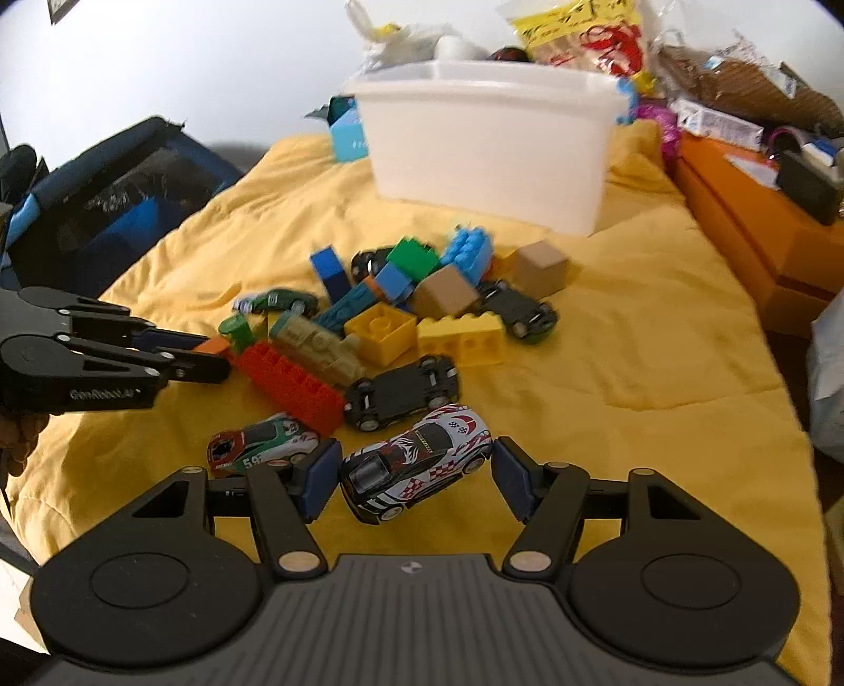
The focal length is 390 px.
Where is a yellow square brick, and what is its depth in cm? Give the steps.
Position in the image: (380, 333)
Endpoints: (357, 349), (413, 315)
Size in pixels = sqrt((413 - 357)**2 + (349 - 315)**2) = 66 px
Real size ~ 3.8 cm
Depth = focal length * real size / size in pixels = 390 * 3.8 / 66 = 22.5 cm
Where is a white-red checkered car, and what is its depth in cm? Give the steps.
Position in the image: (417, 465)
Endpoints: (346, 500), (486, 425)
Size in pixels = sqrt((486 - 346)**2 + (500 - 425)**2) = 159 px
Real size ~ 5.2 cm
Depth = focal length * real size / size in pixels = 390 * 5.2 / 159 = 12.8 cm
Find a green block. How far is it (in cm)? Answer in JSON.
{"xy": [414, 259], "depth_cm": 25.0}
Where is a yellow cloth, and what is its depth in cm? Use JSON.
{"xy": [633, 338], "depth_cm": 22.6}
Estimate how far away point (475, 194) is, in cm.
34.8
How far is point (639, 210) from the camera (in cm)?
34.8
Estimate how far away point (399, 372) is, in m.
0.208
